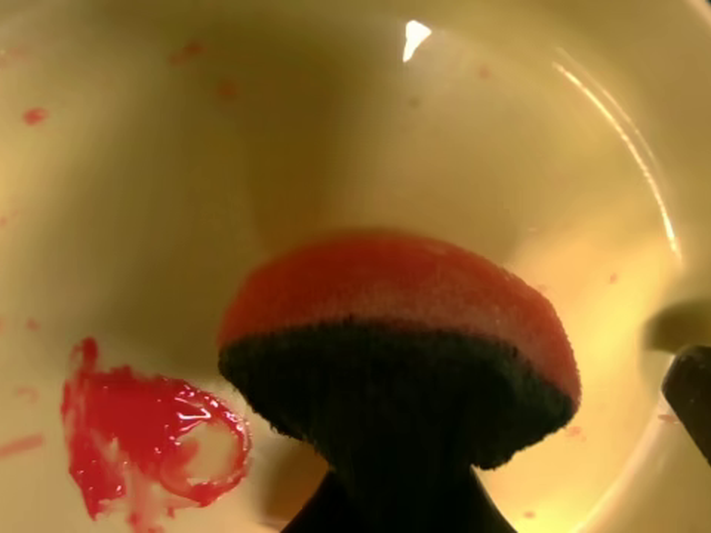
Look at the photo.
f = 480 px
Let me know the depth of the surface at x=544, y=151. In mm, please.
84 millimetres
Is the surface at x=61, y=222 less than 160 millimetres from the camera?
yes
How far does the surface at x=544, y=151 sit from the surface at x=205, y=120? In mm, please.
58 millimetres
I'd like the distance from the camera to the surface at x=230, y=434. In mm, please.
102 millimetres
the depth at the surface at x=699, y=367? In mm, please.
88 millimetres
How far does the surface at x=61, y=222 sit from the surface at x=230, y=434? In mm, please.
51 millimetres
